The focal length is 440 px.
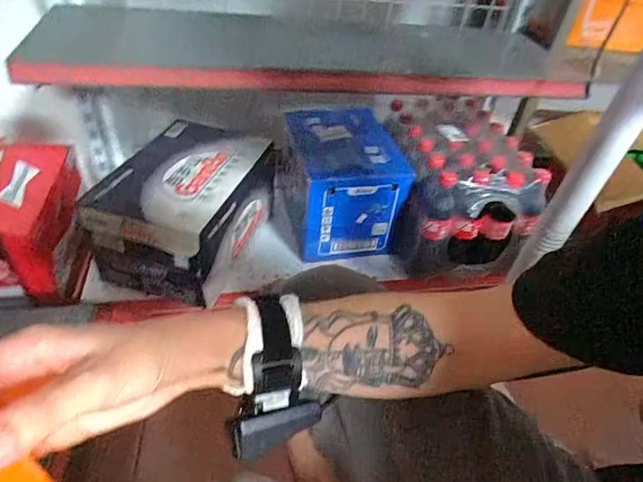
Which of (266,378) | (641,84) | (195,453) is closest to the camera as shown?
(266,378)

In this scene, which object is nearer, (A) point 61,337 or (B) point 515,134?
(A) point 61,337

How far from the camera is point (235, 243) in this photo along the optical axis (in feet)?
2.73

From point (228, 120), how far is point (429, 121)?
47.2 cm

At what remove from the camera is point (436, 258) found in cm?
87.9

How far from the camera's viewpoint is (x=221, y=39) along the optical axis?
0.79 meters

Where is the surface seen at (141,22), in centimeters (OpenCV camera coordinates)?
(-32.7, -39.6, 79.7)

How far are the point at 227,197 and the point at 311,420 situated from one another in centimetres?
51.4

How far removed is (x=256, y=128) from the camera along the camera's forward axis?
40.42 inches

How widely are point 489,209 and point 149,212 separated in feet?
1.96

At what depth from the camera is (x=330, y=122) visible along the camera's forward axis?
98.1 cm

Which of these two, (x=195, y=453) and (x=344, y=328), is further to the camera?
(x=195, y=453)

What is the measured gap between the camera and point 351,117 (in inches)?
37.10

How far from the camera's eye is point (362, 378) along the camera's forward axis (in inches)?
13.41

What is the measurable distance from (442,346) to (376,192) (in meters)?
0.53

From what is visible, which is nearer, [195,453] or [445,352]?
[445,352]

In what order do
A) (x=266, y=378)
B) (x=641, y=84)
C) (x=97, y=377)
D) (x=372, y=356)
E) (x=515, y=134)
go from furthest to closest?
(x=515, y=134)
(x=641, y=84)
(x=372, y=356)
(x=266, y=378)
(x=97, y=377)

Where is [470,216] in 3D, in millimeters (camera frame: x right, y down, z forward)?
(274, -46, 809)

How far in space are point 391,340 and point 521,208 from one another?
0.60 metres

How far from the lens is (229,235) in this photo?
810 mm

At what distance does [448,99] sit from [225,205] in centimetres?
50.7

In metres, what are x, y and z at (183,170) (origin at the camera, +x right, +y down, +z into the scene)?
(-0.255, -0.131, 0.812)

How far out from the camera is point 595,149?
45.6 centimetres
